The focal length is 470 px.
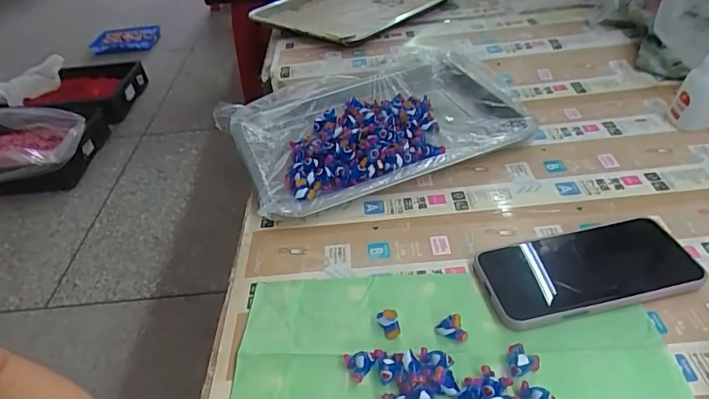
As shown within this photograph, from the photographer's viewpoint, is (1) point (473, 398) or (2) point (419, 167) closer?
(1) point (473, 398)

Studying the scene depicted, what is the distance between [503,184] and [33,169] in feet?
6.912

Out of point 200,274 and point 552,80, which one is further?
point 200,274

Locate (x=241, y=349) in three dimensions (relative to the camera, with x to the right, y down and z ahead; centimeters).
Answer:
(-8.3, 11.0, 34.9)

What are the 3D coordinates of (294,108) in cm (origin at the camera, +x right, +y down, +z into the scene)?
(-7.6, -11.7, 60.7)

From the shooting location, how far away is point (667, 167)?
481 millimetres

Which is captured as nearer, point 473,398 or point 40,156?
point 473,398

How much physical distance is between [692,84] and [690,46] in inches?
5.47

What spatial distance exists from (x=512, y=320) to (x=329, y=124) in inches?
12.42

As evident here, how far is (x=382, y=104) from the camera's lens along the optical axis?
56.6cm

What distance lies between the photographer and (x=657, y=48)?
655 millimetres

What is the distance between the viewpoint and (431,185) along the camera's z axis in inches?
19.30

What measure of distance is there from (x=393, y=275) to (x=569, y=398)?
6.14 inches

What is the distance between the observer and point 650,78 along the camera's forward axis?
0.627 m

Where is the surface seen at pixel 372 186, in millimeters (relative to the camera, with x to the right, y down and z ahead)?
(18, -12, 463)

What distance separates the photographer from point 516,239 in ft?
1.371

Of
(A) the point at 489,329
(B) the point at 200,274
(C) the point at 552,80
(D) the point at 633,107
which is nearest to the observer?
(A) the point at 489,329

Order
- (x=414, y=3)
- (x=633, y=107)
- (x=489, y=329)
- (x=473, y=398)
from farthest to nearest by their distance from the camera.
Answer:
(x=414, y=3) > (x=633, y=107) > (x=489, y=329) > (x=473, y=398)

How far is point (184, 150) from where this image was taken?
2.210m

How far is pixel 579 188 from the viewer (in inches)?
18.40

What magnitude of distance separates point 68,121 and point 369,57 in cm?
208.1

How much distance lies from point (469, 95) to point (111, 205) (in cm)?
164.8

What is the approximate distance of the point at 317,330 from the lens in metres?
0.366
